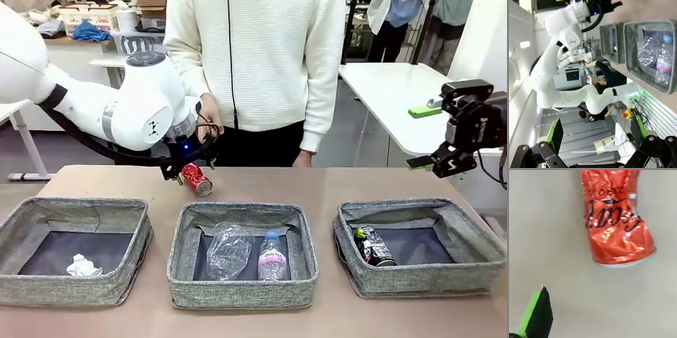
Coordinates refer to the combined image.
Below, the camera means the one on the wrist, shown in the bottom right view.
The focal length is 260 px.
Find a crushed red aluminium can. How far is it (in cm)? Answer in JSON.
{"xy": [611, 180], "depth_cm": 18.2}
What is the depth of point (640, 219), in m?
0.188
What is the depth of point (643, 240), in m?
0.184
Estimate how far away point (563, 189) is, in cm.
21.4
